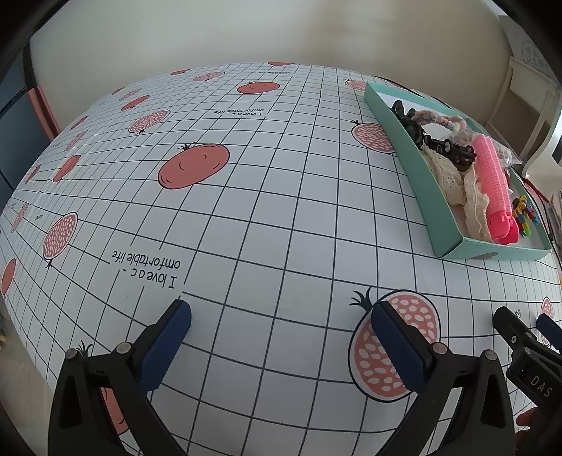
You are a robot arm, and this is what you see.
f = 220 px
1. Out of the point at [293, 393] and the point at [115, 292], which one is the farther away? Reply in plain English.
My answer is the point at [115, 292].
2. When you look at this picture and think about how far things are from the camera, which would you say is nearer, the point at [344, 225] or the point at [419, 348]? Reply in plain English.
The point at [419, 348] is closer to the camera.
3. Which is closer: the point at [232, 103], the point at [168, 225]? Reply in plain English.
The point at [168, 225] is in front.
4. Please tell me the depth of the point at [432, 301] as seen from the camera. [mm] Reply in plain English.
I'd say 113 mm.
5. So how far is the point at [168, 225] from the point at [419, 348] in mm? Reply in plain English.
Around 167 mm, point to point.
